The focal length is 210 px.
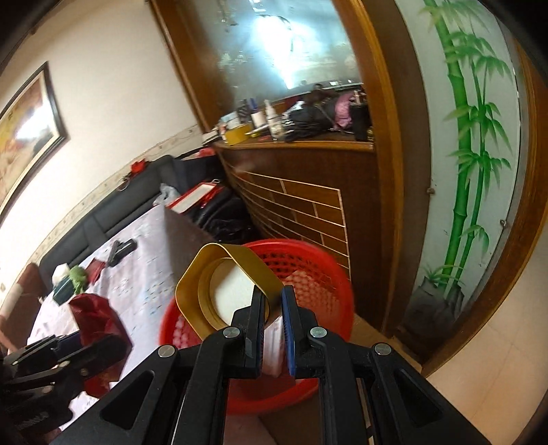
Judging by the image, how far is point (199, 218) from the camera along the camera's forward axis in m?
1.114

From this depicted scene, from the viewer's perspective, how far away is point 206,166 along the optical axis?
128.2 centimetres

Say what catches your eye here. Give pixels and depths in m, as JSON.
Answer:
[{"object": "white round insert", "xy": [228, 284], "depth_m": 0.149}]

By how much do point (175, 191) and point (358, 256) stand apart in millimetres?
1256

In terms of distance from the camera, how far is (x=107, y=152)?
1276 millimetres

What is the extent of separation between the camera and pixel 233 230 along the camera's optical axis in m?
1.069

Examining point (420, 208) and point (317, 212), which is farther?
point (317, 212)

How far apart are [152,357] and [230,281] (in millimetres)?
91

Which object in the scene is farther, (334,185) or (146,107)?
(146,107)

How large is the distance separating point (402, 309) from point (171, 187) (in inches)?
58.44

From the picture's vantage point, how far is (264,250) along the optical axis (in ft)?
0.897

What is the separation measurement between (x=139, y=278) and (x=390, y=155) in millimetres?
528

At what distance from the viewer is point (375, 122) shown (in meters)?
0.256

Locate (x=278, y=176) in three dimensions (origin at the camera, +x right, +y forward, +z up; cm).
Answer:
(2.4, 59.4, 17.4)

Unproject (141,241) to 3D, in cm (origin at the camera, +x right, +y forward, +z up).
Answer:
(-36.7, 52.2, -1.3)

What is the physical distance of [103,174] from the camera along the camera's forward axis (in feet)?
4.377

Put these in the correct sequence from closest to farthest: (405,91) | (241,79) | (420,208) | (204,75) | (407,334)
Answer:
(405,91) < (420,208) < (407,334) < (241,79) < (204,75)

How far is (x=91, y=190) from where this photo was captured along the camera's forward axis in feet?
4.327
